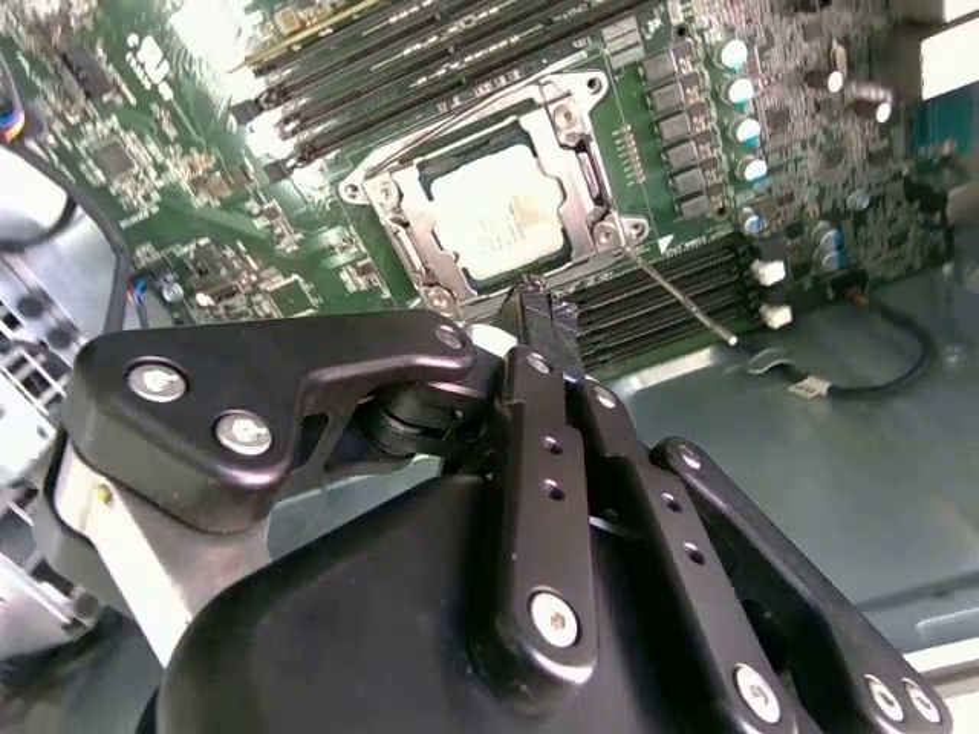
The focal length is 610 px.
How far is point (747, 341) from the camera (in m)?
0.258
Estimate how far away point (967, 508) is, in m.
0.166
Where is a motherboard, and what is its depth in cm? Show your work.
Position in the image: (300, 156)
Endpoints: (86, 187), (930, 187)
Size in pixels = 930 - 86 = 844 px
Real size ≈ 30.9 cm
Distance from the camera = focal length * real size / size in pixels = 610 * 30.9 / 844 = 22.3 cm
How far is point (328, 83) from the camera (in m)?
0.203
